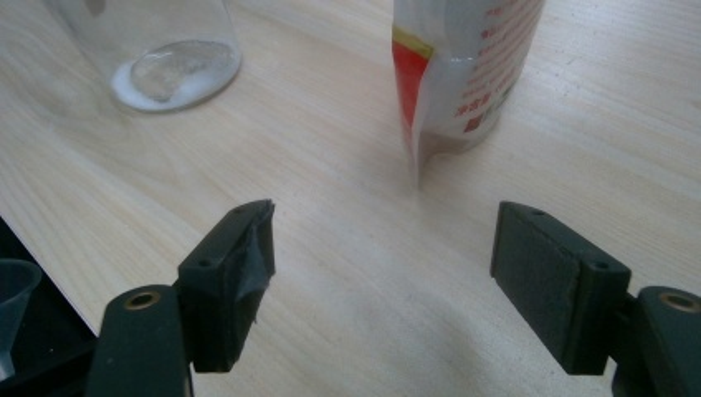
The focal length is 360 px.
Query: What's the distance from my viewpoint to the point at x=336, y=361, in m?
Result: 0.123 m
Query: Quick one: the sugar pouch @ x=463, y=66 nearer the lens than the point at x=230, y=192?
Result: Yes
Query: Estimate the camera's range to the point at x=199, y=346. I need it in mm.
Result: 67 mm
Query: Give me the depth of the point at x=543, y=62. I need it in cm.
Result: 20.3 cm
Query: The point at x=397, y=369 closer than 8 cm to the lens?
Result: No
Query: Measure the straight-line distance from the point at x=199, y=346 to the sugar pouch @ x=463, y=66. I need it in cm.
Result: 10.9 cm
